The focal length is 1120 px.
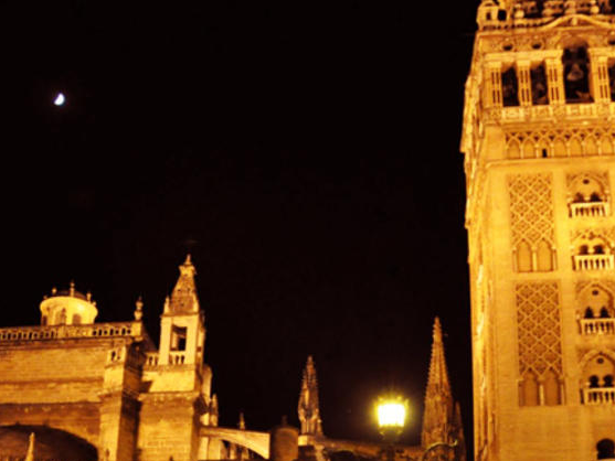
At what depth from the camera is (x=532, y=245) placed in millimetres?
37307

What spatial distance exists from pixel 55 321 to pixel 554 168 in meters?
20.4

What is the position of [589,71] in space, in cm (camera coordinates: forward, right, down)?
(4083, 1021, -578)

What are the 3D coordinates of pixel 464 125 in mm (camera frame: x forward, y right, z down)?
(47359, 6602, -4434)

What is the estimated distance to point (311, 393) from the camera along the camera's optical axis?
52.0 m

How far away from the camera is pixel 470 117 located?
4464cm

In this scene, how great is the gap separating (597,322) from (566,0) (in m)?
13.5

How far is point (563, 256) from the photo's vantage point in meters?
36.9

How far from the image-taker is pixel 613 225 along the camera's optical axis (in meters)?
37.1

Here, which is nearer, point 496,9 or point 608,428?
point 608,428

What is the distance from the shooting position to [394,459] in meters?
15.8

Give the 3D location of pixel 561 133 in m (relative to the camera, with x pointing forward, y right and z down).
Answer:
(39.00, 8.81, -3.35)

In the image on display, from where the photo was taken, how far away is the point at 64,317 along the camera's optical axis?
4470cm

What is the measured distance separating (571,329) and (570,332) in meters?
0.11

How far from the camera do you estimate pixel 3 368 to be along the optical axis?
41021 mm

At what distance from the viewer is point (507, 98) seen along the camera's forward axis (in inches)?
1602

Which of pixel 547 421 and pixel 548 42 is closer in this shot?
pixel 547 421

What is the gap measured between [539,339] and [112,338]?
15304 millimetres

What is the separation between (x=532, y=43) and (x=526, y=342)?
38.6 ft

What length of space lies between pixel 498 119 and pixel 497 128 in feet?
1.11
